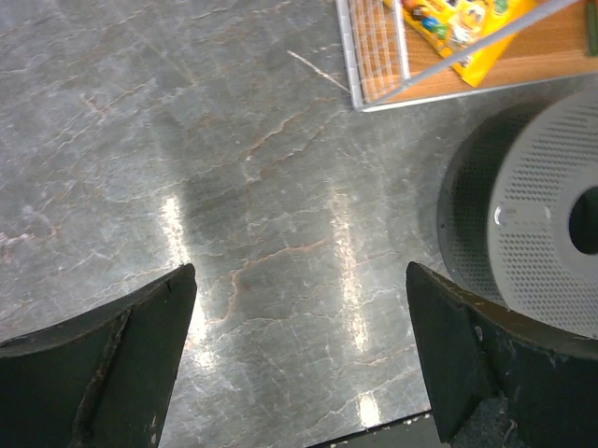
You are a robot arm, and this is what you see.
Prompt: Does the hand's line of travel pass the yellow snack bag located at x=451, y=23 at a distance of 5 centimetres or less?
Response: no

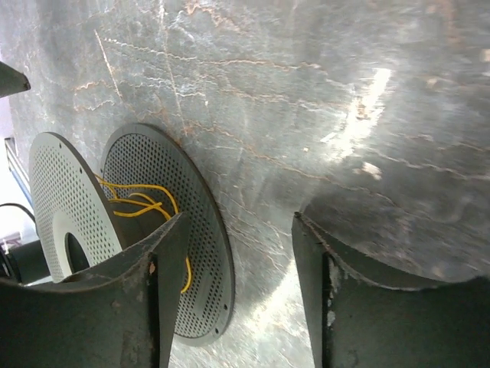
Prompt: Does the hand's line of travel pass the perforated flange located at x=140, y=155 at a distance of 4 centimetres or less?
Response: no

